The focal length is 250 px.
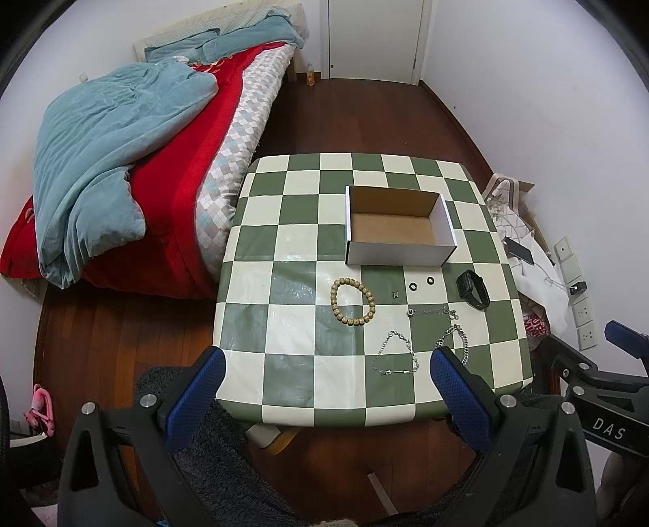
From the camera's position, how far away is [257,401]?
327 millimetres

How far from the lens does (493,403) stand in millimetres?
63

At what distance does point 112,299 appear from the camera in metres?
0.857

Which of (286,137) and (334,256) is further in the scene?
(286,137)

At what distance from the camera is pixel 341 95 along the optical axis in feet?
5.258

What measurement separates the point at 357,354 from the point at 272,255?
225 mm

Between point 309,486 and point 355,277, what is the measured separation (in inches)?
27.41

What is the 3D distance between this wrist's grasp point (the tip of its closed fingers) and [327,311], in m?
0.261

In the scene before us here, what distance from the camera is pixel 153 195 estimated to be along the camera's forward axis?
0.446 metres

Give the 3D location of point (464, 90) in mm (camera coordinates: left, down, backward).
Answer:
(-935, -1253, -1137)

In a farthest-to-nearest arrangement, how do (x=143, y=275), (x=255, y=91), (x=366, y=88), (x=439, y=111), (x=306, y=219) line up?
1. (x=366, y=88)
2. (x=439, y=111)
3. (x=255, y=91)
4. (x=143, y=275)
5. (x=306, y=219)

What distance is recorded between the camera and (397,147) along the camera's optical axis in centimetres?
126.9

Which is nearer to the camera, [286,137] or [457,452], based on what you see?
[457,452]

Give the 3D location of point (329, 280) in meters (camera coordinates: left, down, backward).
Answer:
(-0.006, 0.009, -0.414)

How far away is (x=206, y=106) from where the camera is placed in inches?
25.44

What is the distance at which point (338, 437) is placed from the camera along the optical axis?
0.659m

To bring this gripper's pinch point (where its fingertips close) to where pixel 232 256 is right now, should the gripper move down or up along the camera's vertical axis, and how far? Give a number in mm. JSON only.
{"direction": "up", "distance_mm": 69}

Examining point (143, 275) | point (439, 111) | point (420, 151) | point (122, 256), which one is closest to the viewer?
point (122, 256)

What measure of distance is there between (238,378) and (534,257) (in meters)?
1.044

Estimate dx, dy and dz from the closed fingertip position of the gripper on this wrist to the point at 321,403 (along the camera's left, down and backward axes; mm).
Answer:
(8, 151, -197)

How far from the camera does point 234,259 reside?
0.433 meters

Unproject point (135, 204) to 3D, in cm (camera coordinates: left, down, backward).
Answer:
(42.1, -15.6, -41.2)

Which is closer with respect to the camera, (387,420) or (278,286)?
(387,420)

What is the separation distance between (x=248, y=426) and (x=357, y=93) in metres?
2.183

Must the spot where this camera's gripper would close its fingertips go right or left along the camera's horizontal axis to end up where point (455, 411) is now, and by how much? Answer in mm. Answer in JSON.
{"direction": "right", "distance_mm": 53}

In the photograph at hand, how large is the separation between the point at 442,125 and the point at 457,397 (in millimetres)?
1945

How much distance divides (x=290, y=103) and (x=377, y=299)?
1793 millimetres
